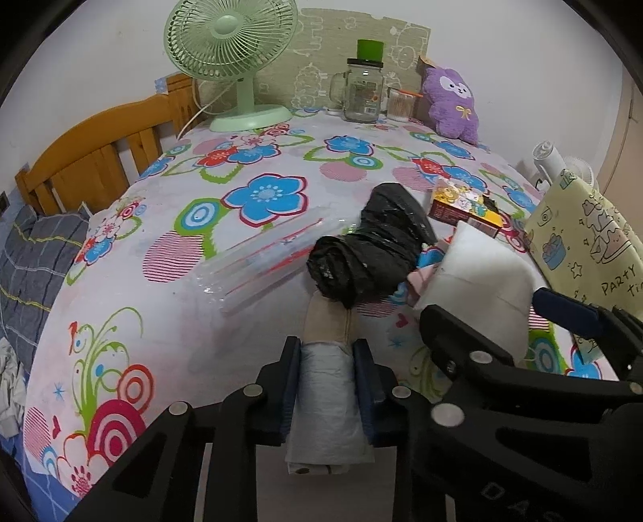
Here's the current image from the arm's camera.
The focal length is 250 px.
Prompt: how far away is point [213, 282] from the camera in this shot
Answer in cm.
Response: That's 12.9 centimetres.

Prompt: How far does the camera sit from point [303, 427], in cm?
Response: It's about 8.4 centimetres away.

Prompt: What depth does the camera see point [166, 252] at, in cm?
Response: I'd say 17.2 centimetres.

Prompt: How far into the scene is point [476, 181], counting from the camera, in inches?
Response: That's 11.4 inches.

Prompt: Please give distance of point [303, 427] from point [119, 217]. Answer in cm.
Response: 28.8 centimetres or so.

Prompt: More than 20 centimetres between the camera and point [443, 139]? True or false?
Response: true

